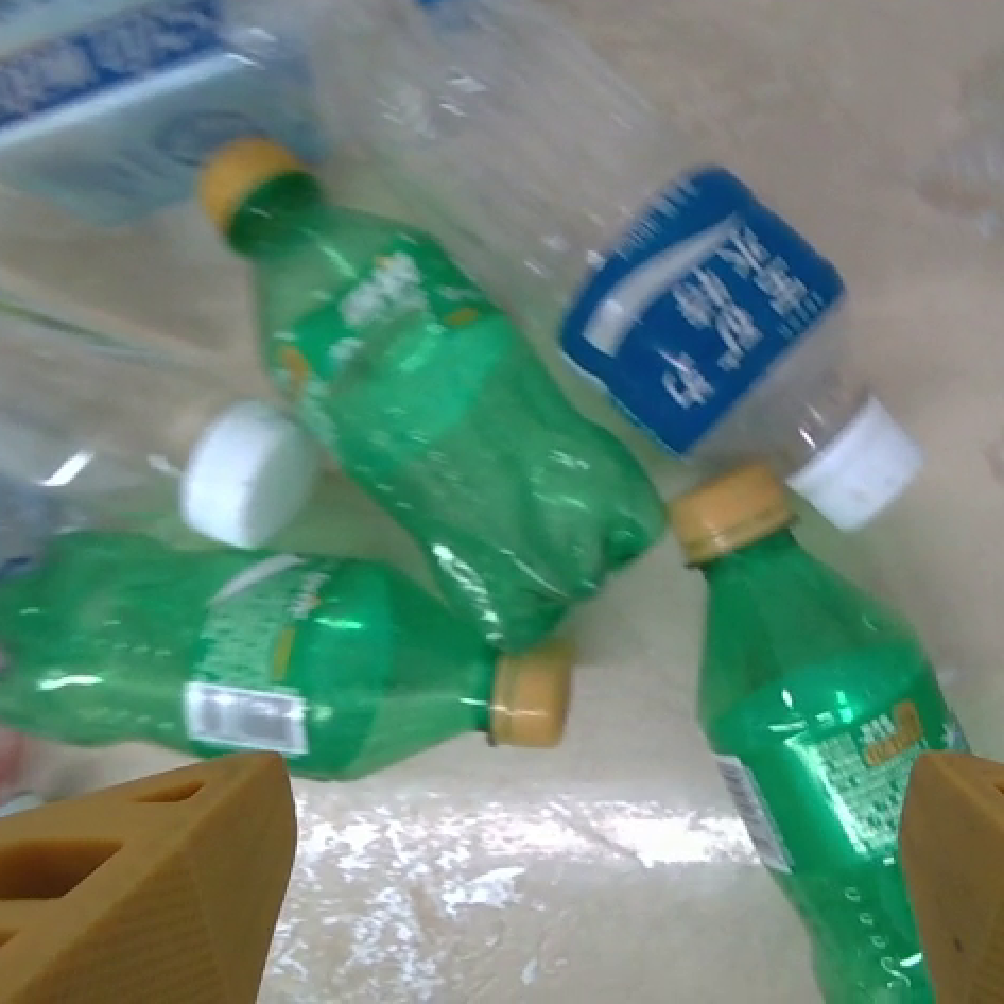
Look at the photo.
**Question:** If the hand sits mid-frame, which side of it, right or left, has more room to spare because of the white cap at (867, 463)?
**Answer:** Left.

**Question:** If I'm facing the camera, should I look to my left or right of the green bottle at (325, 663) to find the yellow cap at (739, 506)?
**Answer:** Left.

